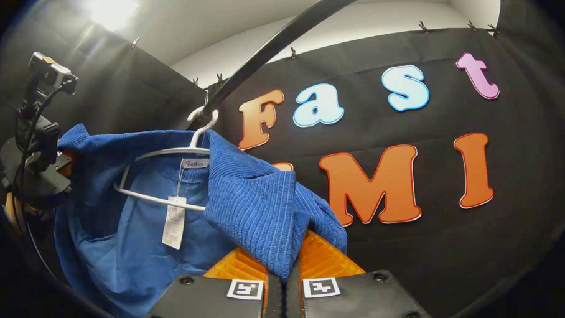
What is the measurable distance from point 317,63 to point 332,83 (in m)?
0.188

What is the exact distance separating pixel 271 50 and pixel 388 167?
63.5 cm

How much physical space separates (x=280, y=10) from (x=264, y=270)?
2155 mm

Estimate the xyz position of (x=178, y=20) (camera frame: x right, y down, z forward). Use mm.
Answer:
(-1011, -1474, 1253)

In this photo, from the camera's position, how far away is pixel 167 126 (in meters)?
0.972

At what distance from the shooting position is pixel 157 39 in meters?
1.402

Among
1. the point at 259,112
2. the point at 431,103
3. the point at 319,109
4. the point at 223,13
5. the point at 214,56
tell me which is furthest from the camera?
the point at 214,56

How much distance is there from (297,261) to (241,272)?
0.030 m

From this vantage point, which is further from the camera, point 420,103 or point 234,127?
point 234,127

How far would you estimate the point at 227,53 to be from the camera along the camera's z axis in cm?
157.9

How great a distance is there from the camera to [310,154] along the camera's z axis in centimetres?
82.1

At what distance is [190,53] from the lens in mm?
1835

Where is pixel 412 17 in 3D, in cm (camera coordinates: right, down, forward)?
(105.7, -122.9, 91.3)

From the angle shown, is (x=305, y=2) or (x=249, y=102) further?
(x=305, y=2)

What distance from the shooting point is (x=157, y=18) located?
112.4 cm

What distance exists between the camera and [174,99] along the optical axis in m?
1.019

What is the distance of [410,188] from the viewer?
1.916 ft

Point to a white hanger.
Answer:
(154, 174)

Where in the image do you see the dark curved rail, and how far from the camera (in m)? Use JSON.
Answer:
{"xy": [328, 2], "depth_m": 0.110}
